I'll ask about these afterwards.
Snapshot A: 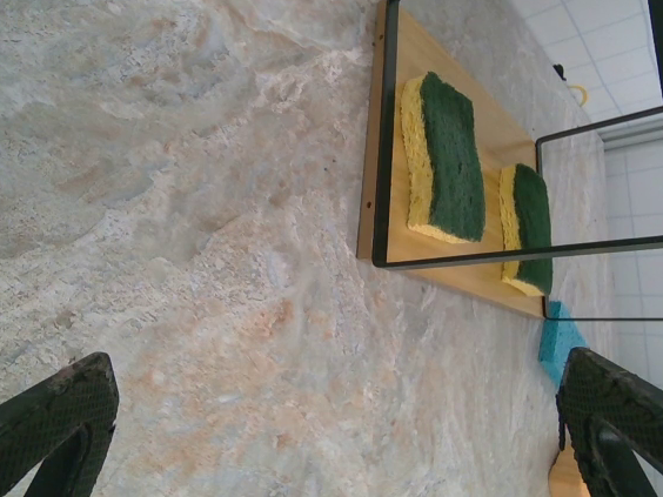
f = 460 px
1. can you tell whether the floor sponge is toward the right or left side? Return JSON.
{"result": "right"}
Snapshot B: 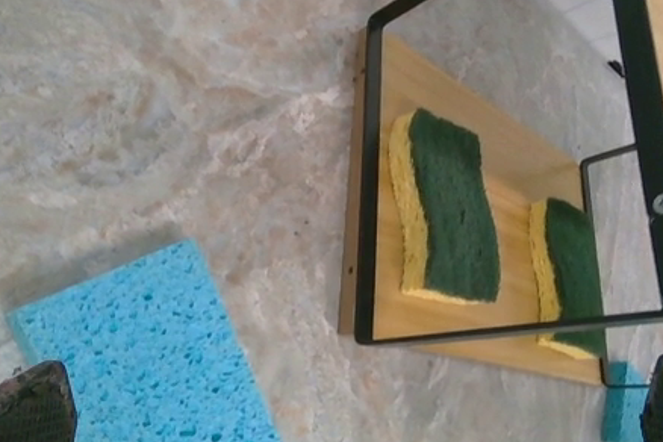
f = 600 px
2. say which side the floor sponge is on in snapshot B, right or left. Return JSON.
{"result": "right"}
